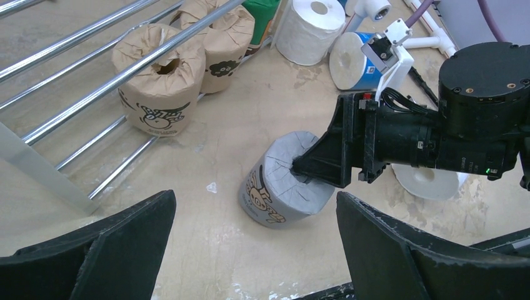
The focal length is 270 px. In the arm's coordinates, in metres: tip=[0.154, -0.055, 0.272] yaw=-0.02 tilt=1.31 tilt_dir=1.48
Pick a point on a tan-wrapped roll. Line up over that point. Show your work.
Tan-wrapped roll: pixel (159, 94)
Spot straight below the gripper: (212, 250)
Error right in the picture ≈ -0.085 m
Error up in the picture ≈ 0.146 m
Picture right, in the arm's axes = (cos(yaw), sin(yaw)) = (cos(-0.02), sin(-0.02)) = (1.000, -0.020)
Picture up, in the arm's axes = (-sin(yaw), cos(yaw)) = (0.020, 1.000)
Move = error right · picture right + error up · picture up = -0.085 · (1.000, -0.020) + 0.146 · (0.020, 1.000) = (-0.082, 0.148) m
Goal = tip + move = (0.154, -0.055) + (-0.082, 0.148) = (0.072, 0.093) m
Length of the move = √((-0.082)² + 0.148²) = 0.169 m
Lined up already (within 0.02 m)? 0.169 ≥ 0.02, so no
